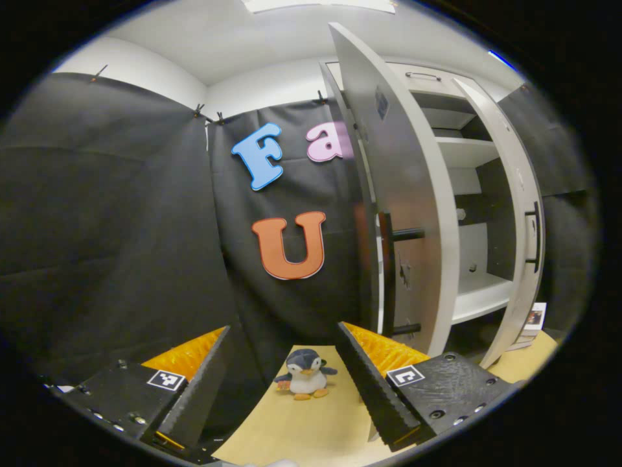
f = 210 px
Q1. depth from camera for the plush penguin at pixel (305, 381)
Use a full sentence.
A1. Measured from the camera, the plush penguin at pixel (305, 381) is 19.9 inches away.

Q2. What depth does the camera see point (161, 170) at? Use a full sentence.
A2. The depth of point (161, 170) is 23.1 inches.

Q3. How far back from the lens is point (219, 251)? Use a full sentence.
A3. From the look of it, point (219, 251) is 33.2 inches from the camera.

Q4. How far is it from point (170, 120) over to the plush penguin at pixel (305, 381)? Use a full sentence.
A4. The direct distance between point (170, 120) and the plush penguin at pixel (305, 381) works out to 48.4 inches.

